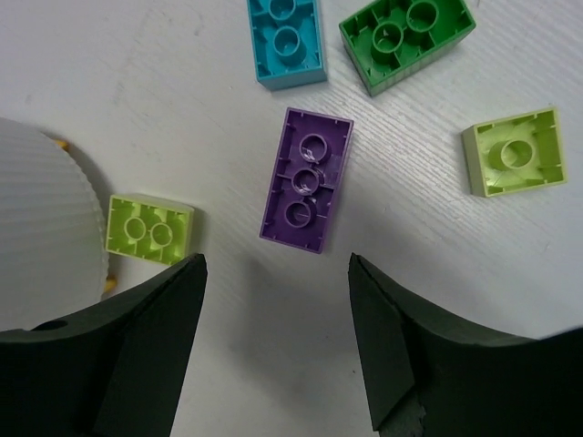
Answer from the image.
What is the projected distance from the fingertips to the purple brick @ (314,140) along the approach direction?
~5.7 centimetres

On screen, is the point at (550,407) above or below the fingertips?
below

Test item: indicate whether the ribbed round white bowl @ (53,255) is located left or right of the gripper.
left

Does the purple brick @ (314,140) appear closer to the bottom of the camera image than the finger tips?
no

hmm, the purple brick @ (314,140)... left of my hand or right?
right

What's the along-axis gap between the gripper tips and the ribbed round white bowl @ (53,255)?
~1.2 centimetres

